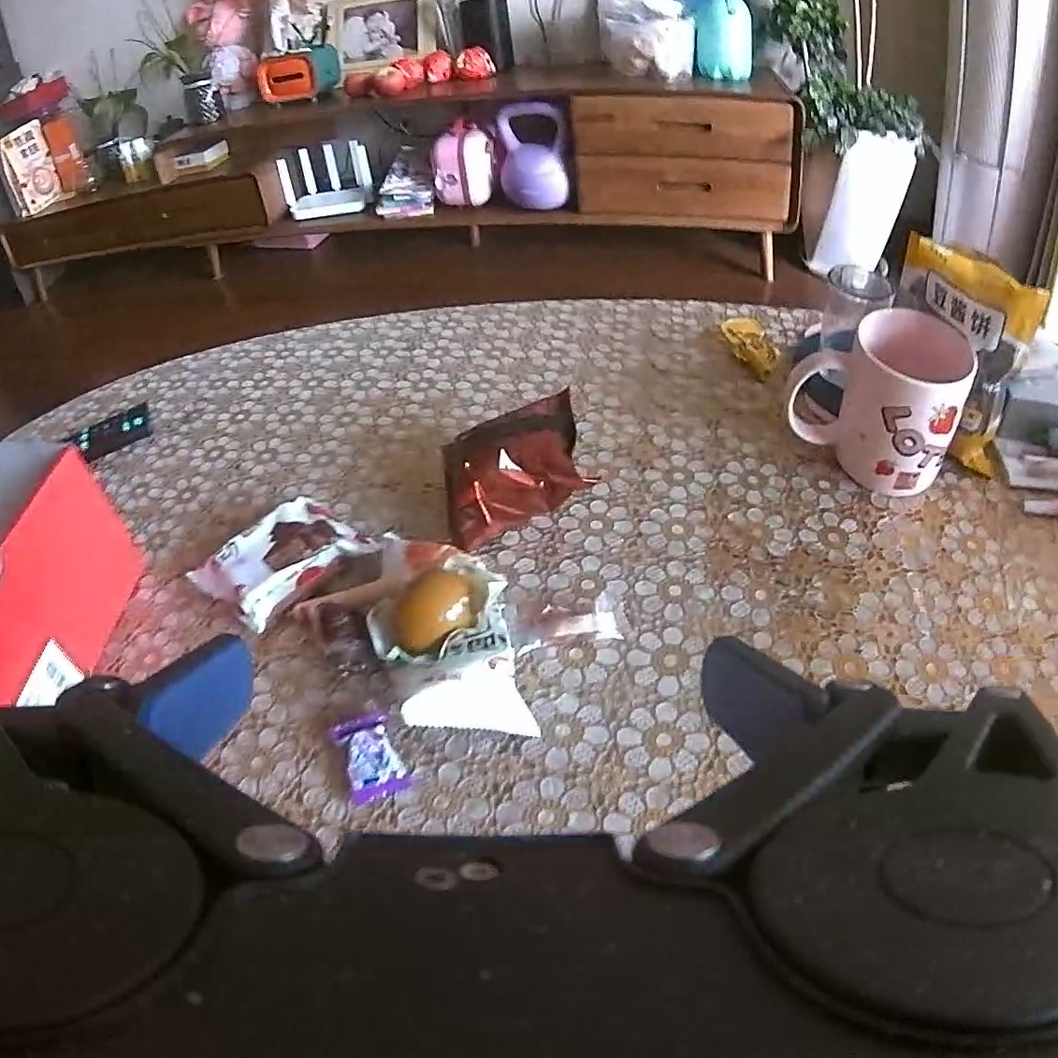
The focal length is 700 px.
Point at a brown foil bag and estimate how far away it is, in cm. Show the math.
Pixel: (508, 469)
Edge pixels: (447, 499), (575, 443)
Apparent size = √((575 - 447)² + (499 - 443)²) = 140 px
Real size ≈ 7.9 cm
Distance = focal length × real size / apparent size = 700 × 7.9 / 140 = 39.5 cm
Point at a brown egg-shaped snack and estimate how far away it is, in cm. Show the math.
Pixel: (441, 600)
Edge pixels: (394, 637), (474, 580)
Apparent size = √((474 - 394)² + (637 - 580)²) = 98 px
Real size ≈ 4.7 cm
Distance = focal length × real size / apparent size = 700 × 4.7 / 98 = 33.6 cm
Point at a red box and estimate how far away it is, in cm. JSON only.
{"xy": [15, 541], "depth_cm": 31.3}
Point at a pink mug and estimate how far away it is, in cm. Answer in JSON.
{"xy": [934, 363], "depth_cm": 37.2}
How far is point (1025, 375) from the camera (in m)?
0.381
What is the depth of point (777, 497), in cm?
41.0
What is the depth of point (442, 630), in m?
0.318
